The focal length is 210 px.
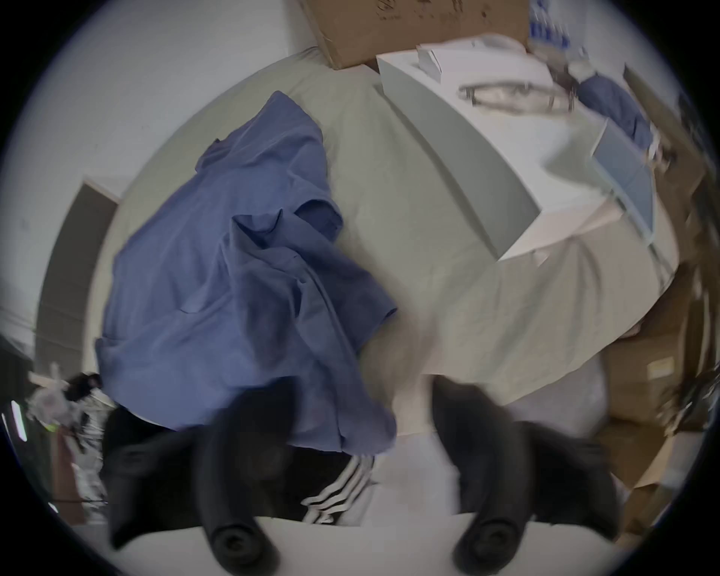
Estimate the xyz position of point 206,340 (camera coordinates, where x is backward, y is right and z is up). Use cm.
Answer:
(-17.4, -15.3, -5.2)

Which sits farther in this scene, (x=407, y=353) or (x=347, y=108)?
(x=347, y=108)

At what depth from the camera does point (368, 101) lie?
0.22m

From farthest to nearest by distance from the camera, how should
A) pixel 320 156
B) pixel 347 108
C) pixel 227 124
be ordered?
pixel 227 124, pixel 347 108, pixel 320 156

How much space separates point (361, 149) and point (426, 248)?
130 millimetres

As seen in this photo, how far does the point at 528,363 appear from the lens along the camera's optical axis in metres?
0.11

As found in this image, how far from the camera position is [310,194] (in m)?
0.17

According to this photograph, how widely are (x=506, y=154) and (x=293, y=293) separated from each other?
167mm

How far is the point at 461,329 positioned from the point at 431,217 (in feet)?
0.28

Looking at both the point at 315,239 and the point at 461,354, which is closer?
the point at 461,354

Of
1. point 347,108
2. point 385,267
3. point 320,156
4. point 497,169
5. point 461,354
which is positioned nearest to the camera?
point 497,169

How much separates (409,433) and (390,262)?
0.12m

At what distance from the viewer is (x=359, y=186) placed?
0.18 meters

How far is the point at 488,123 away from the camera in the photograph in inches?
3.81

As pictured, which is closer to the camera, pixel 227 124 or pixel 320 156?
pixel 320 156

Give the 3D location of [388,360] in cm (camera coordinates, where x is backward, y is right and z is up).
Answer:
(-13.6, 1.9, -4.8)

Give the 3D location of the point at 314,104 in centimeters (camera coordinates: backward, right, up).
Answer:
(-24.7, -7.1, 28.7)

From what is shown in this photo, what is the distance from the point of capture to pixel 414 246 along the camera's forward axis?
152 mm

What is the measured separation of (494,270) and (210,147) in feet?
1.53

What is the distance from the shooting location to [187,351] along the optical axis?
17.9 cm

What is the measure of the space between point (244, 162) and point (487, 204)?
11.25 inches

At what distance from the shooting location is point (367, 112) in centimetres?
21.0

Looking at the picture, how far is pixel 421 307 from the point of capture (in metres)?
0.14
